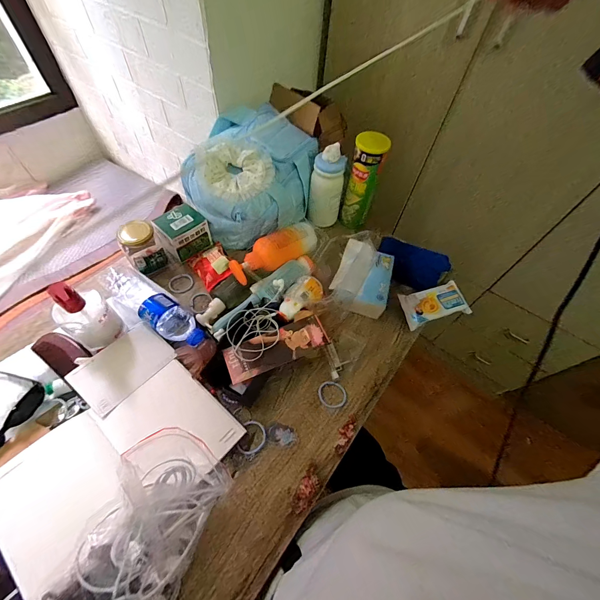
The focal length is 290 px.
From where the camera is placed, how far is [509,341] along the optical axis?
1023mm

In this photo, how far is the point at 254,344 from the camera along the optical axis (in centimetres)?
51.2

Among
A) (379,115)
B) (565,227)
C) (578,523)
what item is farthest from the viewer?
(379,115)

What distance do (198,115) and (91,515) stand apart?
77.0 cm

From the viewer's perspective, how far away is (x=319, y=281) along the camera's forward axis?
1.999ft

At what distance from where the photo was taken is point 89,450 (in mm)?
422

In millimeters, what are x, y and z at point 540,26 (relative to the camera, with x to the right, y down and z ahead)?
(418, -477, 510)

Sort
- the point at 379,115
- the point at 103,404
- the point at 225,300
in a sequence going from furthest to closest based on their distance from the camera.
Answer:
the point at 379,115 → the point at 225,300 → the point at 103,404

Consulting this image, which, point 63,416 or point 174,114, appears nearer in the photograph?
point 63,416

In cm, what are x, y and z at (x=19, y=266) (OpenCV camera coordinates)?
(-76.0, -9.2, 79.4)

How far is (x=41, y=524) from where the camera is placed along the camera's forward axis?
1.192ft

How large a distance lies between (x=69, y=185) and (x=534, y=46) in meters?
1.402

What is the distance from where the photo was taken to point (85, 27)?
71.2cm

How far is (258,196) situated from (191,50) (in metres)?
0.320

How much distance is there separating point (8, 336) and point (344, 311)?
63.7 cm

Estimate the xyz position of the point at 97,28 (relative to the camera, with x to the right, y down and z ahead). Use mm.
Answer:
(-477, -640, 692)

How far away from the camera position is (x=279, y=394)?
50.7 cm

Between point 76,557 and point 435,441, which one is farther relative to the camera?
point 435,441

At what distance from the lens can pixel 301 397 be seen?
509 millimetres

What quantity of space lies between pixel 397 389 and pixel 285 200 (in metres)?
0.994

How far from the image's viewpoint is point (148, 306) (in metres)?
0.521

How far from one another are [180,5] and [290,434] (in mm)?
773

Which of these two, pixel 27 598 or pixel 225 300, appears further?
pixel 225 300
